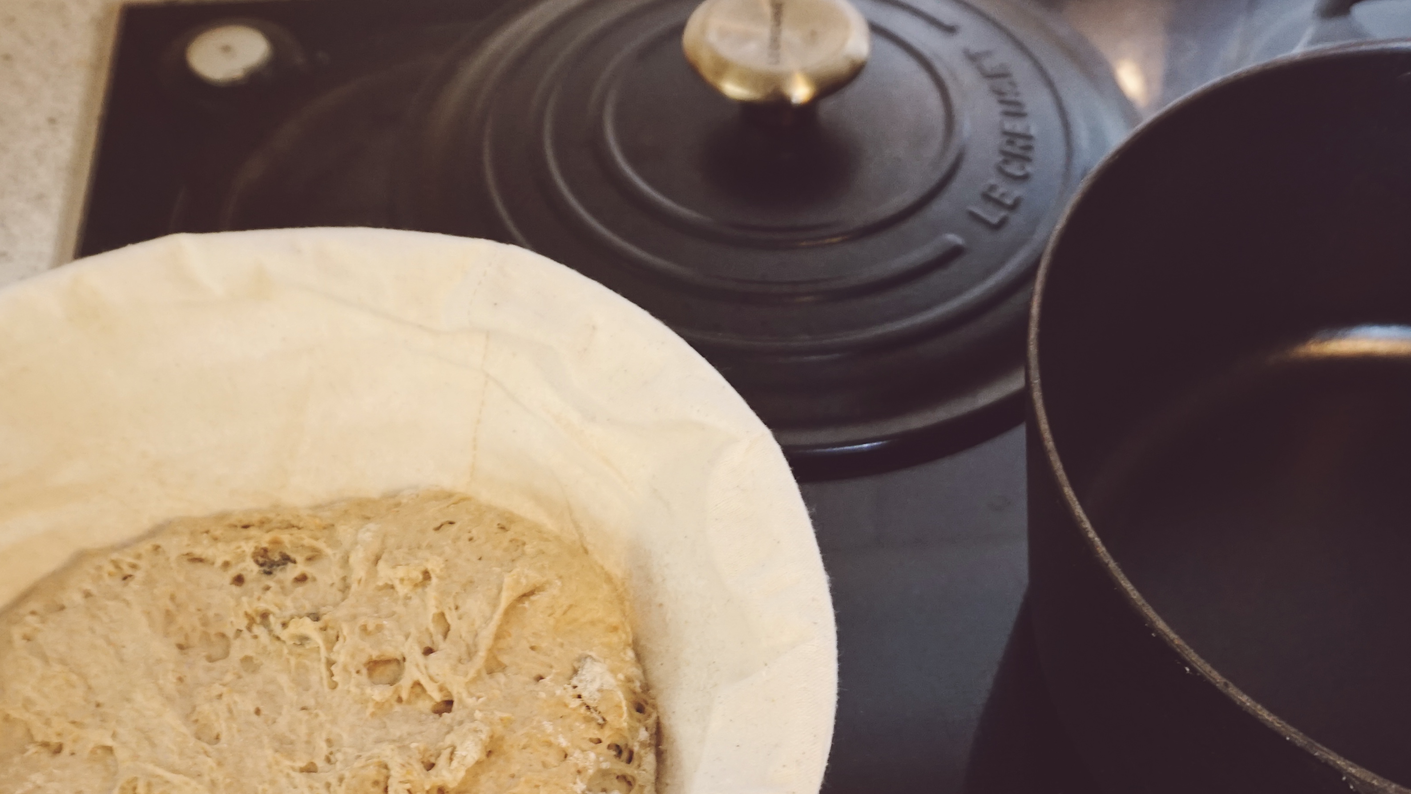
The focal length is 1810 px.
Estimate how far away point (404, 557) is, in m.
0.457
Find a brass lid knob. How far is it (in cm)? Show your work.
Location: (776, 41)
Edges: (680, 41), (872, 43)
Apparent size = √((872 − 680)² + (43 − 41)²) = 192 px
True size ≈ 5.5 cm
Distance = focal length × true size / apparent size = 1810 × 5.5 / 192 = 51.8 cm
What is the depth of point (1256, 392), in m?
0.577
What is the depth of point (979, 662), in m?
0.495
